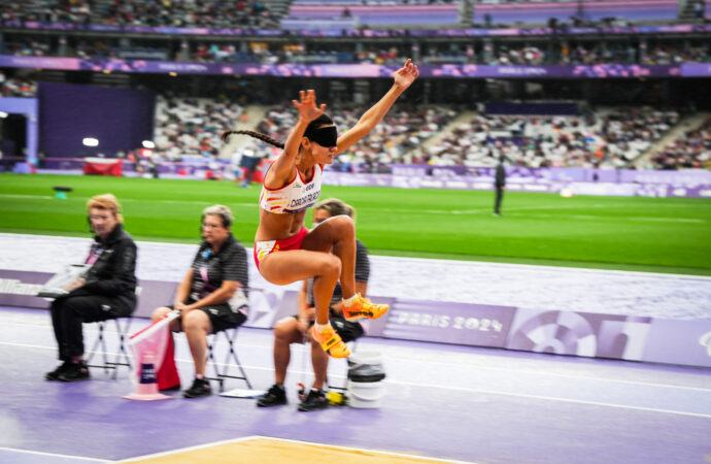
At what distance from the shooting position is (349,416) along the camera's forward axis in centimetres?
575

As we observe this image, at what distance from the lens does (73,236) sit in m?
15.4

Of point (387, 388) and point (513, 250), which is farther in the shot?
point (513, 250)

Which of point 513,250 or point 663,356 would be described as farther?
point 513,250

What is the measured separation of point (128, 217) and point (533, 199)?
14.4 m

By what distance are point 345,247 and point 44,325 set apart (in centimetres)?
553

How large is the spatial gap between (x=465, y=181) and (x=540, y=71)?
34.2 feet

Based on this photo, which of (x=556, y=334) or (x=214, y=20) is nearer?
(x=556, y=334)

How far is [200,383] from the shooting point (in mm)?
6141

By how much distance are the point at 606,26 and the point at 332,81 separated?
1544 centimetres

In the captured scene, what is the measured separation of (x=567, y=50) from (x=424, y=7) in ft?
32.1

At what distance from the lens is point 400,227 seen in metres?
18.2

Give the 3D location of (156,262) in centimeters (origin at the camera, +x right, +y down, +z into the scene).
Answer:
(-310, 47, 1184)

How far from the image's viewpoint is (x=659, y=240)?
16578 millimetres

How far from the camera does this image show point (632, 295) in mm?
10039

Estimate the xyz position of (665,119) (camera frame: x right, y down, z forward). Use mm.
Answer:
(15788, -5753, 38781)

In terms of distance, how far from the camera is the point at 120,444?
15.7ft

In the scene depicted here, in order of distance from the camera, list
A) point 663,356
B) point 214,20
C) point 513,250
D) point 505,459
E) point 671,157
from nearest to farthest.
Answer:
point 505,459, point 663,356, point 513,250, point 671,157, point 214,20

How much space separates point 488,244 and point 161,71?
3302 cm

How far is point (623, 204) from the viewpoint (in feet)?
83.2

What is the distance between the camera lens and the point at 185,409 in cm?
572

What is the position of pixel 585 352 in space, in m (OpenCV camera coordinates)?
(2.47, 1.29, 8.16)

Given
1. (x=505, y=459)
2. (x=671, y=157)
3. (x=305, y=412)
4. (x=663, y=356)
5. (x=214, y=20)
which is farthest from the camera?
(x=214, y=20)
